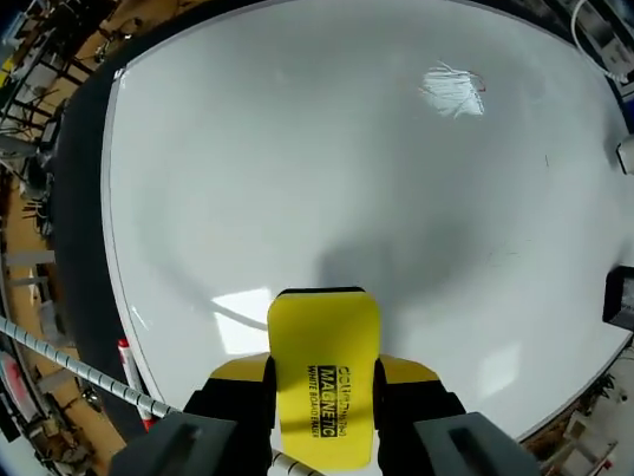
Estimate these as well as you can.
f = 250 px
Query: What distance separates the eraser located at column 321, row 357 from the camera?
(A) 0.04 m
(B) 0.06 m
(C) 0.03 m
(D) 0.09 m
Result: D
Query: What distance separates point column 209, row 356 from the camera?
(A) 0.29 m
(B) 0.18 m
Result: B
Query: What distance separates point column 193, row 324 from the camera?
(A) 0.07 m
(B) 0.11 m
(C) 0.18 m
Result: C
